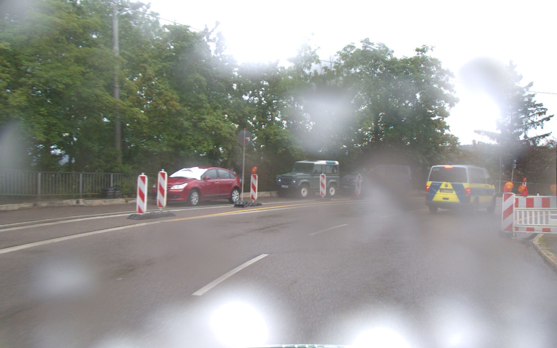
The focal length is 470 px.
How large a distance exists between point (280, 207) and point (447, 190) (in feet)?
21.8

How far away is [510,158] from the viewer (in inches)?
1654

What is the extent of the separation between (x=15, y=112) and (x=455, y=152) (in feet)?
112

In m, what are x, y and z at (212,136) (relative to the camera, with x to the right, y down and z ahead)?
(-3.77, -1.79, 25.11)

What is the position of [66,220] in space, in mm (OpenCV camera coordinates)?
(-5763, 1246, 12463)

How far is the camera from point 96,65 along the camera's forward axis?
18.5m

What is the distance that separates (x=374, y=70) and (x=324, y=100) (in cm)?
596

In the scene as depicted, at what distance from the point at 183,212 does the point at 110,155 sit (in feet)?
22.7

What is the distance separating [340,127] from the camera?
1167 inches

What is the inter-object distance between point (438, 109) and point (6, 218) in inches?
1075

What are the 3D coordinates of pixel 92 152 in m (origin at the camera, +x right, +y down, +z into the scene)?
(-7.96, -0.73, 19.61)

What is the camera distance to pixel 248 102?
29.9 meters

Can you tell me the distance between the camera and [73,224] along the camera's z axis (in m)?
11.7

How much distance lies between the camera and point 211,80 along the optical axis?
26248 mm

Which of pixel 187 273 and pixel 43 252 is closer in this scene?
pixel 187 273

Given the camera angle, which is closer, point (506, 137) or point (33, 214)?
point (33, 214)

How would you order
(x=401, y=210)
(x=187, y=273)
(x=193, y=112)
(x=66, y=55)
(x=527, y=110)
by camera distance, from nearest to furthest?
(x=187, y=273)
(x=66, y=55)
(x=401, y=210)
(x=193, y=112)
(x=527, y=110)

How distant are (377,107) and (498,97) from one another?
22.1 m

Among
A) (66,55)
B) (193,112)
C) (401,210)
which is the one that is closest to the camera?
(66,55)

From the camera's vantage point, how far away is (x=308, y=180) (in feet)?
81.2

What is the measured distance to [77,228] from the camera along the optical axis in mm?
11032

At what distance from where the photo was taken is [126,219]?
1312cm
